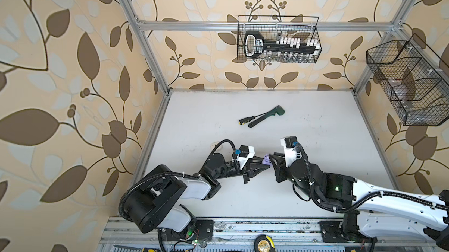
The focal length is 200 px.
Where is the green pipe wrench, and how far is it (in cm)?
(278, 110), 110.9 cm
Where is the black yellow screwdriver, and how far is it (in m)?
(243, 121), 1.058 m
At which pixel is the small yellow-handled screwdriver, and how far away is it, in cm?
(153, 251), 70.0 cm
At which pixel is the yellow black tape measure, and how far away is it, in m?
(264, 246), 0.691 m
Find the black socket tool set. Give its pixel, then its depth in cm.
(255, 45), 84.8 cm
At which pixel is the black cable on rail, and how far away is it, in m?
(229, 251), 0.716 m
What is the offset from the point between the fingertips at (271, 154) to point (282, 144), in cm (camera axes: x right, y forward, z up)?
2.4, -8.6, 5.0
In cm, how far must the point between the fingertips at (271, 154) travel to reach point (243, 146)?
12.0
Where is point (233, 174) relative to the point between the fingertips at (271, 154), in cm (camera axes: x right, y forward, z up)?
-13.5, -1.4, -6.7
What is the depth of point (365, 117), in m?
1.156
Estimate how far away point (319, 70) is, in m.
1.150
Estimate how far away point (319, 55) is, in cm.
86.5
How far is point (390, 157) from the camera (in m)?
0.980
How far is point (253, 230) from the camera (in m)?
0.762
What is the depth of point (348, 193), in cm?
50.1
